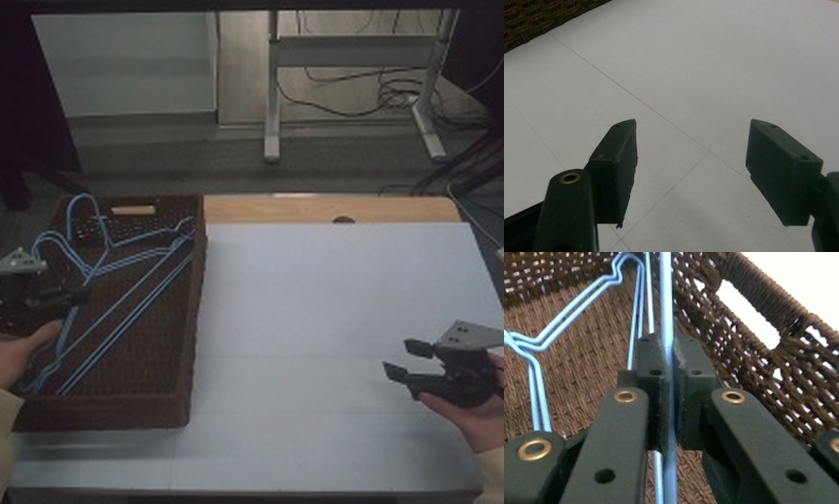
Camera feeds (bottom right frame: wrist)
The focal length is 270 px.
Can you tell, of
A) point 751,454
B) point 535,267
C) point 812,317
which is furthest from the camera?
point 535,267

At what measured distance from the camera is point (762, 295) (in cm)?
22.2

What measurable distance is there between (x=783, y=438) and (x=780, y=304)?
6.77 inches

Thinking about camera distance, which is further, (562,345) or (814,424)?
(562,345)

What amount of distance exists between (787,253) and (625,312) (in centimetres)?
28.5

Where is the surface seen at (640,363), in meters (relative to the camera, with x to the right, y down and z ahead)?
(-0.011, -0.005, 0.096)

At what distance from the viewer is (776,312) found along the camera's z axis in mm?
218

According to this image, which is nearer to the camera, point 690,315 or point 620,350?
point 620,350

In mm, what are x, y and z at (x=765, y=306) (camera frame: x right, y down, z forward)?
(74, -57, 224)

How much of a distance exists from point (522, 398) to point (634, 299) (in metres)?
0.166

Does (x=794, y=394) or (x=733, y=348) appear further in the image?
(x=733, y=348)

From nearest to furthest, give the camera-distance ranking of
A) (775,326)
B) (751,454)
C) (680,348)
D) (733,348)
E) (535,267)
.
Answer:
(751,454), (680,348), (775,326), (733,348), (535,267)

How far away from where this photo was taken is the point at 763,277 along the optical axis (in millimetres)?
217

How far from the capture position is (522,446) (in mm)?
60

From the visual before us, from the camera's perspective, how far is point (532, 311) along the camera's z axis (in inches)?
11.45

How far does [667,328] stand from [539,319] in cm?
22.6

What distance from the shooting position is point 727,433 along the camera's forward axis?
70 millimetres

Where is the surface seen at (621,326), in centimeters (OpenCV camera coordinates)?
(-5.7, -5.8, 30.2)

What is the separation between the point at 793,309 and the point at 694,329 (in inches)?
4.85

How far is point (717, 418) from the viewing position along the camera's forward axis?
76 millimetres

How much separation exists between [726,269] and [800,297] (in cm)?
19.4

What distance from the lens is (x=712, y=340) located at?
0.290 metres

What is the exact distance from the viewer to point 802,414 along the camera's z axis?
0.230 metres
